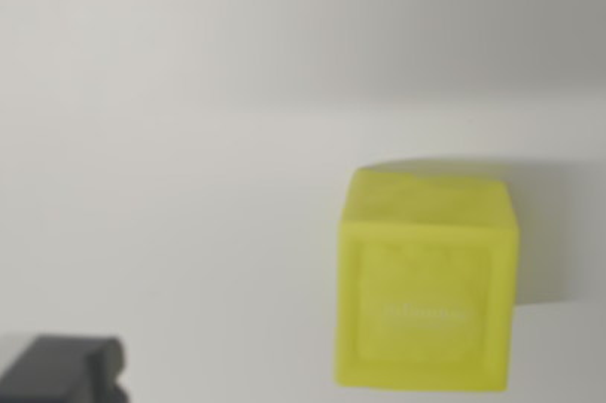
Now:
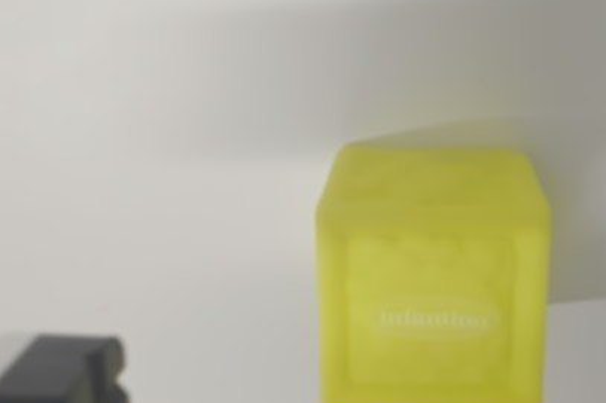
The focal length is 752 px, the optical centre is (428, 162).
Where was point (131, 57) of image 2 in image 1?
[187, 89]
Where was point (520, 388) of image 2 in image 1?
[490, 369]
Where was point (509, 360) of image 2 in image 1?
[483, 346]
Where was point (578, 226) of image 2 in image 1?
[544, 242]
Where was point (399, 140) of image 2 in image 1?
[402, 166]
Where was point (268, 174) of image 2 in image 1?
[293, 189]
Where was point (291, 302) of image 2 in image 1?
[305, 294]
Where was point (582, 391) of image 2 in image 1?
[543, 378]
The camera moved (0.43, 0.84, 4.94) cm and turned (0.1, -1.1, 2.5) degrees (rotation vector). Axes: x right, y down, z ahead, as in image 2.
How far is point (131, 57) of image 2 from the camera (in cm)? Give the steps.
Match in image 1: (187, 89)
Lens distortion: small
Without the rotation = (187, 89) rotated by (-0.1, 1.1, -2.5) degrees = (200, 101)
Disparity in x = 200 − 131 = 69 px
Pixels from centre = 200 − 428 = -228 px
Depth = (focal length × move right − pixels from centre × move ahead) ÷ disparity = (752 × 0.43 − (-228) × 4.94) ÷ 69 = (323.36 − (-1126.32)) ÷ 69 = 1449.68 ÷ 69 = 21.0 cm
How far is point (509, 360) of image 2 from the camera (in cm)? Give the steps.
Match in image 1: (483, 346)
Lens distortion: small
Without the rotation = (483, 346) rotated by (-0.1, 1.1, -2.5) degrees = (506, 345)
Disparity in y = 345 − 360 = -15 px
Pixels from centre = 345 − 162 = 183 px
Depth = (focal length × move down − pixels from centre × move ahead) ÷ disparity = (752 × 0.84 − 183 × 4.94) ÷ (-15) = (631.68 − 904.02) ÷ (-15) = -272.34 ÷ (-15) = 18.2 cm
